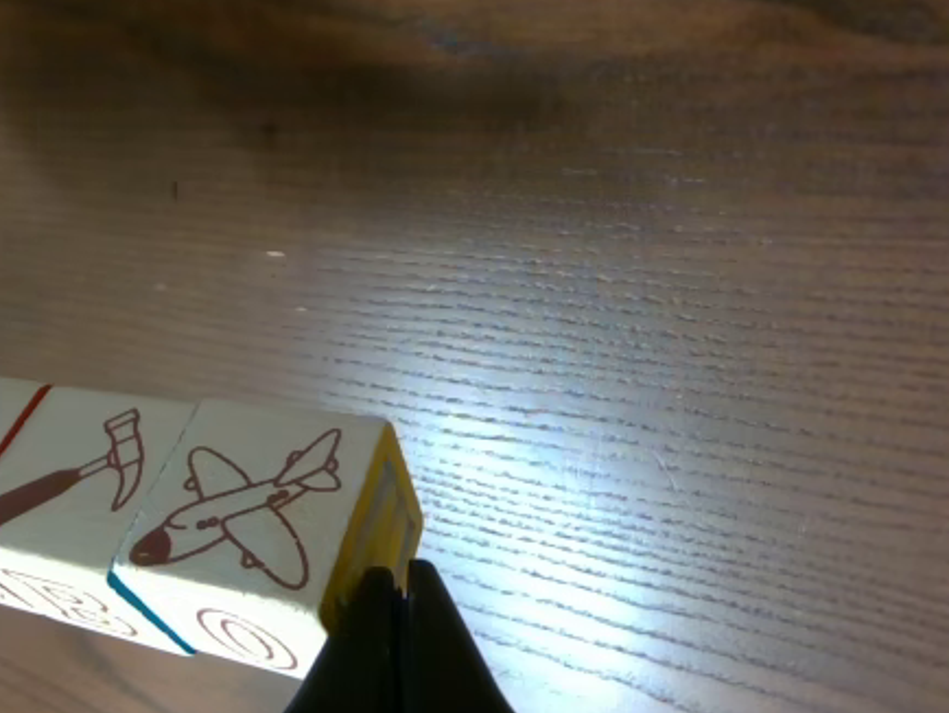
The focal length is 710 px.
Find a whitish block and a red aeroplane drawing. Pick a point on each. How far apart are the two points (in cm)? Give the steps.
Whitish block: at (40, 530), depth ≈ 9.8 cm
Red aeroplane drawing: at (235, 515), depth ≈ 9.4 cm
Offset across the image ≈ 2.8 cm
Depth offset = 9.8 − 9.4 = 0.4 cm
Distance = √(offset across the image² + depth offset²) = √(2.8² + 0.4²) = 2.8 cm
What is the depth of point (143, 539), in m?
0.093
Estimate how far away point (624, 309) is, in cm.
17.6
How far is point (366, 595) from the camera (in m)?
0.081
